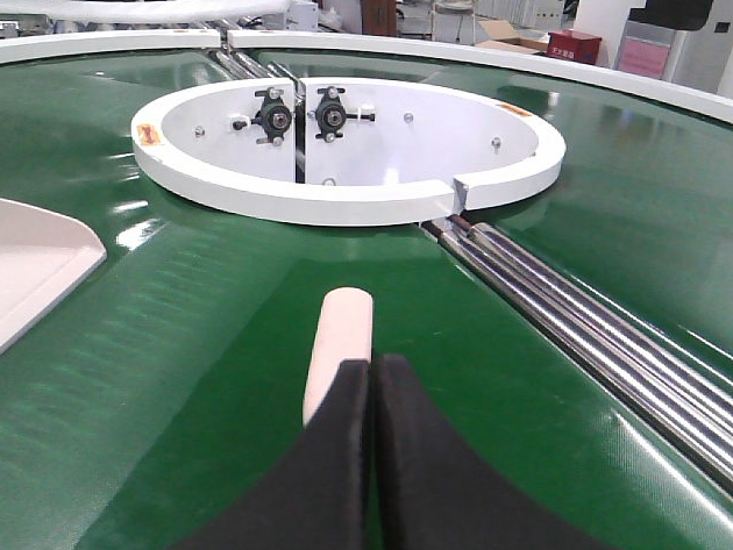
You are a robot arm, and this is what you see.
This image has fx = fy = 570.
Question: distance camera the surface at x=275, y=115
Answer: 106.1 centimeters

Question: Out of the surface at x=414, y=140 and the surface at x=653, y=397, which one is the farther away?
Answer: the surface at x=414, y=140

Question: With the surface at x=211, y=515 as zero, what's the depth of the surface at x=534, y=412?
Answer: 8.9 centimeters

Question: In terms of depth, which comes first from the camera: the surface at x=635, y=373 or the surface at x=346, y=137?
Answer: the surface at x=635, y=373

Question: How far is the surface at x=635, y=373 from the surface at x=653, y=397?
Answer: 2.6 centimeters

